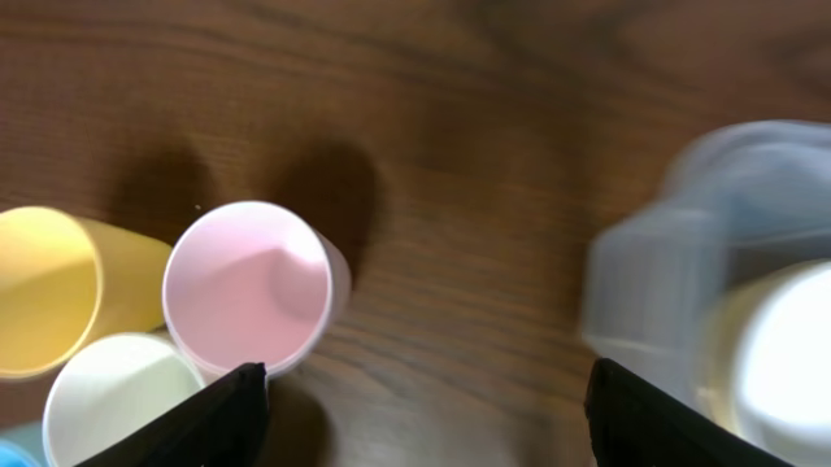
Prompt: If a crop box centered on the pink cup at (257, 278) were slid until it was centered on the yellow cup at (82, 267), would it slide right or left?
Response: left

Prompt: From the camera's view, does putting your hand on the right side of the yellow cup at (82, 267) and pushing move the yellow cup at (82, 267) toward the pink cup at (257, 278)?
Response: no

